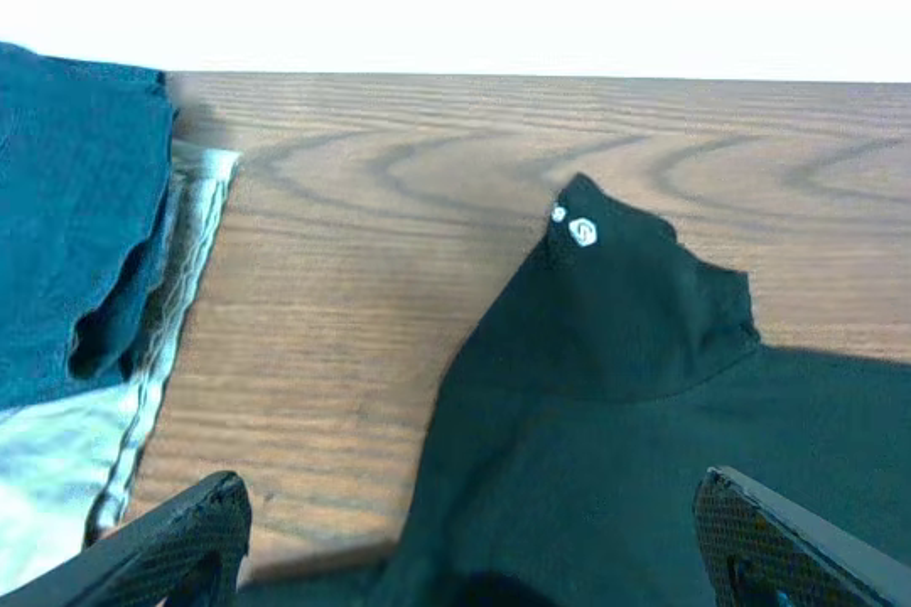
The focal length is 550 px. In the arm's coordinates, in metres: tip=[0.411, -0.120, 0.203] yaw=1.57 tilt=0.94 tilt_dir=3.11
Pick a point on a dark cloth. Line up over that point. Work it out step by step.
Dark cloth: at (51, 127)
Where the gripper would land: (450, 561)
Error right in the picture ≈ -0.233 m
Error up in the picture ≈ 0.215 m
Picture right, in the arm's axes = (cos(yaw), sin(yaw)) = (cos(1.57), sin(1.57)) = (0.001, 1.000)
Picture up, in the arm's axes = (-sin(yaw), cos(yaw)) = (-1.000, 0.001)
Move = error right * picture right + error up * picture up = -0.233 * (0.001, 1.000) + 0.215 * (-1.000, 0.001) = (-0.215, -0.233) m
New position = tip + move = (0.411, -0.120) + (-0.215, -0.233) = (0.196, -0.353) m
Distance to move = sqrt((-0.215)^2 + (-0.233)^2) = 0.317 m
Lined up already (within 0.02 m)? 0.317 >= 0.02, so no
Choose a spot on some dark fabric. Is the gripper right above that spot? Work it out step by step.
Dark fabric: at (616, 388)
Where the gripper would land: (450, 561)
Error right in the picture ≈ 0.096 m
Error up in the picture ≈ 0.094 m
Picture right, in the arm's axes = (cos(yaw), sin(yaw)) = (cos(1.57), sin(1.57)) = (0.001, 1.000)
Picture up, in the arm's axes = (-sin(yaw), cos(yaw)) = (-1.000, 0.001)
Move = error right * picture right + error up * picture up = 0.096 * (0.001, 1.000) + 0.094 * (-1.000, 0.001) = (-0.094, 0.096) m
New position = tip + move = (0.411, -0.120) + (-0.094, 0.096) = (0.317, -0.024) m
Distance to move = sqrt((-0.094)^2 + 0.096^2) = 0.134 m
Lined up (within 0.02 m)? 0.134 >= 0.02, so no
